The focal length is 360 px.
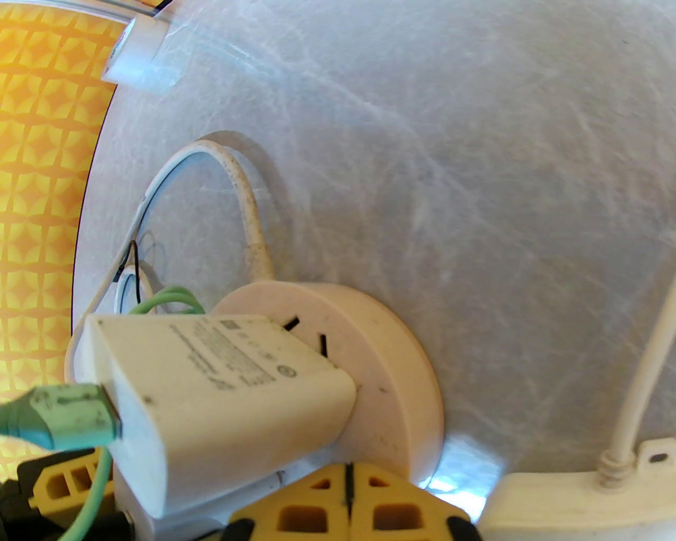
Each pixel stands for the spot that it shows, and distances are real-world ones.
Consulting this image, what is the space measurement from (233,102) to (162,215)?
0.093m

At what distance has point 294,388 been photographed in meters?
0.081

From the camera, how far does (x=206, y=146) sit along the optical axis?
0.182m

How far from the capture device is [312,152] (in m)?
0.143

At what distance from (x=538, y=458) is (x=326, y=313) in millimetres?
83

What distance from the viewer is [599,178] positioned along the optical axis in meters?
0.081

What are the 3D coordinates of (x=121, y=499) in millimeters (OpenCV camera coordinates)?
(-67, 65, 77)

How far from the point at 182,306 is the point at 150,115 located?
194 mm

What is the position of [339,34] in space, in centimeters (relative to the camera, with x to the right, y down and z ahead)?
(0.0, -12.3, 13.7)

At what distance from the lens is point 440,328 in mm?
112

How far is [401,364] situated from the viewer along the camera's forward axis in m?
0.098

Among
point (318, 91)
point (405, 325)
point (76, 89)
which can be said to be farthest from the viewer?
point (76, 89)

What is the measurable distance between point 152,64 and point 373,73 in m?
0.304

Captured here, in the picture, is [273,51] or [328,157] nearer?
[328,157]

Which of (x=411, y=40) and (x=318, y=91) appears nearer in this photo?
(x=411, y=40)

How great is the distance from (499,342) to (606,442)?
0.171 ft

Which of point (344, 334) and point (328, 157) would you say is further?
point (328, 157)

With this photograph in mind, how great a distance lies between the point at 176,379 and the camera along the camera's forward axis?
0.201ft

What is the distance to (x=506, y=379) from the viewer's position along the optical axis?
9.8 centimetres

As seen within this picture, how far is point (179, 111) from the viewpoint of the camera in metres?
0.218

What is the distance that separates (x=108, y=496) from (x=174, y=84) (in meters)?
0.290

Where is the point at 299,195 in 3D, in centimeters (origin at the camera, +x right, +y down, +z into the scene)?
(-1.7, -4.0, 14.7)

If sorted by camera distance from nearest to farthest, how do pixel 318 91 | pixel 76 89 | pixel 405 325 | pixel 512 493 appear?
1. pixel 512 493
2. pixel 405 325
3. pixel 318 91
4. pixel 76 89
